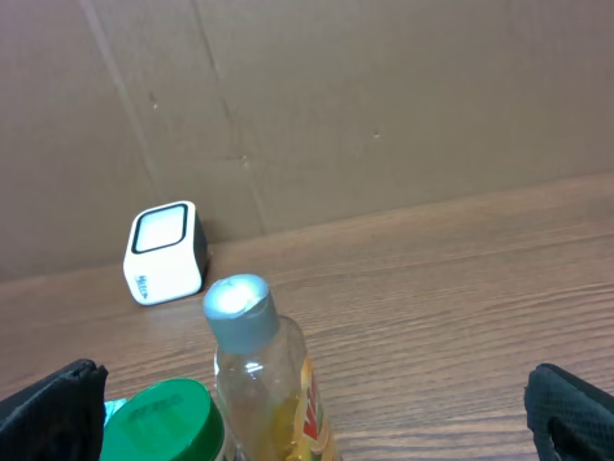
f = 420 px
Judging by depth only, is point (235, 287) nearer to the viewer than point (66, 40)? Return a boolean.
Answer:
True
What is the depth value of point (296, 427)?
Answer:
About 8.0 in
Please determine whether point (444, 434) is closer to the camera than point (387, 236). Return a boolean.
Answer:
True
what depth is point (68, 407) at
Answer:
About 3.3 in
